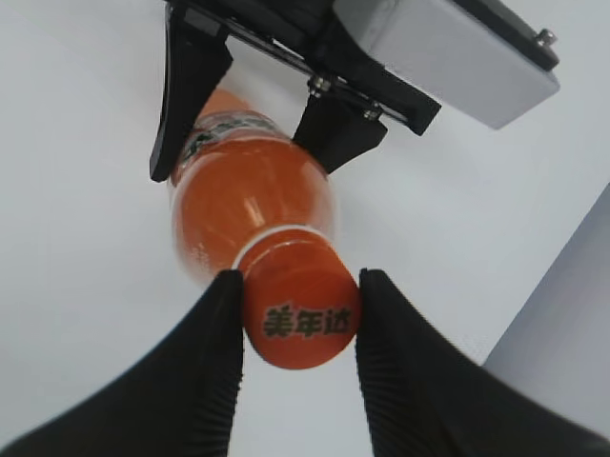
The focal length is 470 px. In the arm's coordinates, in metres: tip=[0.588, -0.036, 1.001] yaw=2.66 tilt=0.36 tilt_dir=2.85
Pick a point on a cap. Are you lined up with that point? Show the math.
Cap: at (300, 318)
Spot straight below the gripper: (302, 309)
Gap right in the picture ≈ -0.003 m
Gap up in the picture ≈ 0.004 m
Picture right, in the arm's axes = (cos(yaw), sin(yaw)) = (cos(2.66), sin(2.66)) = (-0.886, 0.463)
Picture up, in the arm's axes = (-sin(yaw), cos(yaw)) = (-0.463, -0.886)
Move = gap right × picture right + gap up × picture up = -0.003 × (-0.886, 0.463) + 0.004 × (-0.463, -0.886) = (0.001, -0.005) m
Target = tip + move = (0.588, -0.036) + (0.001, -0.005) = (0.589, -0.041) m
Length of the move = √(0.001² + (-0.005)²) = 0.005 m
Lined up (within 0.02 m)? 0.005 < 0.02, so yes
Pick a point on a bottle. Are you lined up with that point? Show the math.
Bottle: at (244, 201)
Spot straight below the gripper: (302, 309)
Gap right in the picture ≈ -0.004 m
Gap up in the picture ≈ 0.017 m
Picture right, in the arm's axes = (cos(yaw), sin(yaw)) = (cos(2.66), sin(2.66)) = (-0.886, 0.463)
Picture up, in the arm's axes = (-sin(yaw), cos(yaw)) = (-0.463, -0.886)
Move = gap right × picture right + gap up × picture up = -0.004 × (-0.886, 0.463) + 0.017 × (-0.463, -0.886) = (-0.004, -0.017) m
Target = tip + move = (0.588, -0.036) + (-0.004, -0.017) = (0.584, -0.053) m
Length of the move = √((-0.004)² + (-0.017)²) = 0.017 m
Lined up (within 0.02 m)? 0.017 < 0.02, so yes
